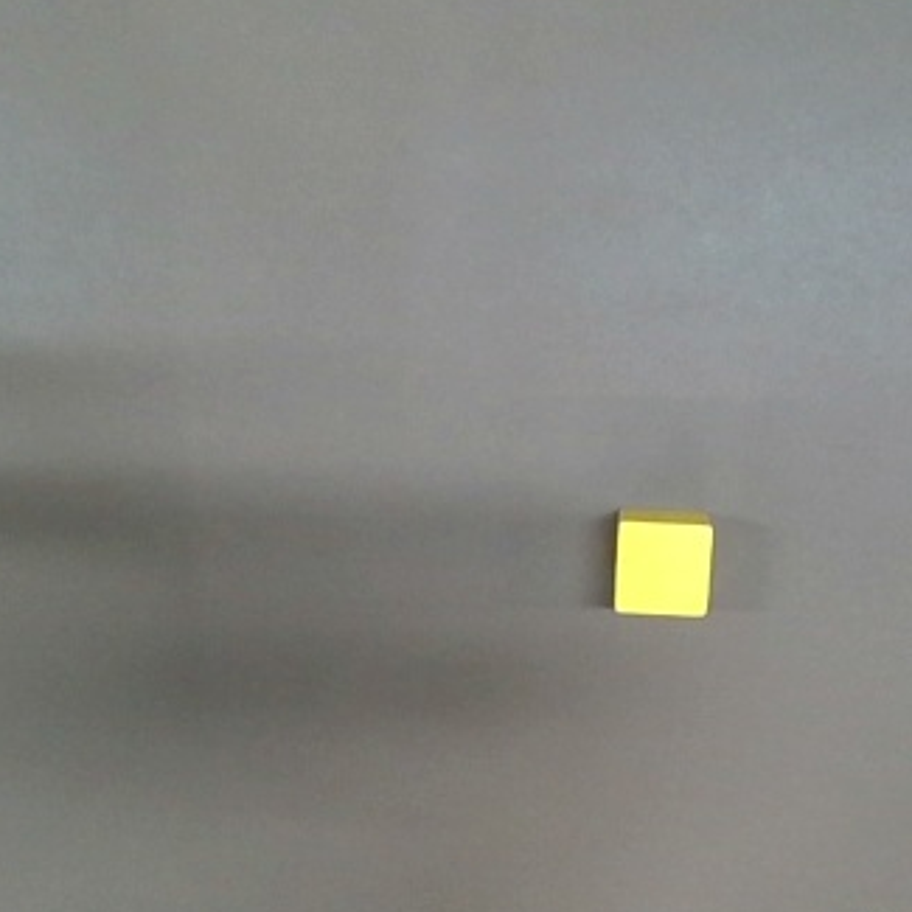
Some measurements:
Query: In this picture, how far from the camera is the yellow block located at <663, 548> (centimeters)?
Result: around 56.7 centimeters
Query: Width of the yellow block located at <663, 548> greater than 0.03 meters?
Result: yes
